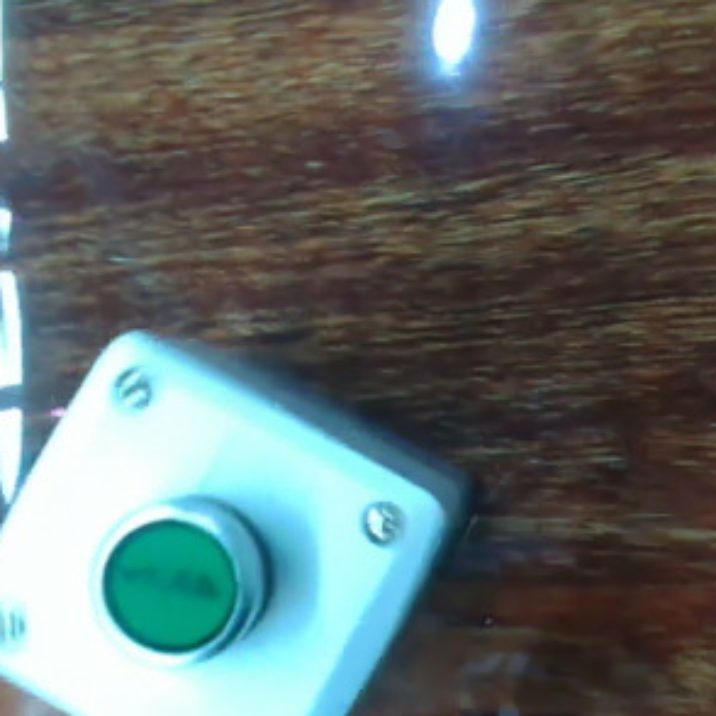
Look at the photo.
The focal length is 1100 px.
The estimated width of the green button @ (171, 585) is 23 mm.
